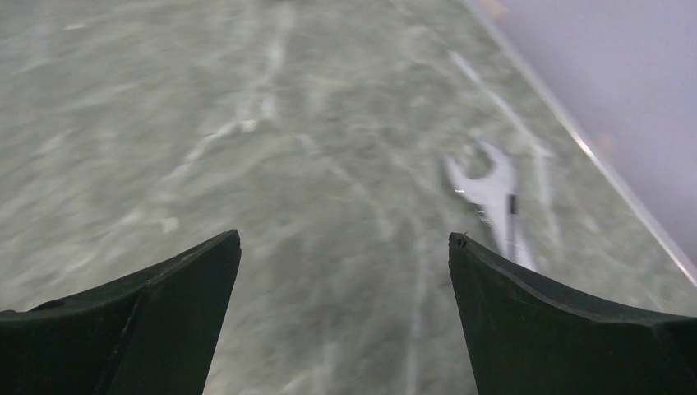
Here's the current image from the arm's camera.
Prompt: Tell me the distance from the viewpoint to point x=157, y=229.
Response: approximately 19.3 cm

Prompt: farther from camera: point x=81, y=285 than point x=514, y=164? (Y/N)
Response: N

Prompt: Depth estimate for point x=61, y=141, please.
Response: approximately 20.4 cm

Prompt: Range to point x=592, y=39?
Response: approximately 24.8 cm

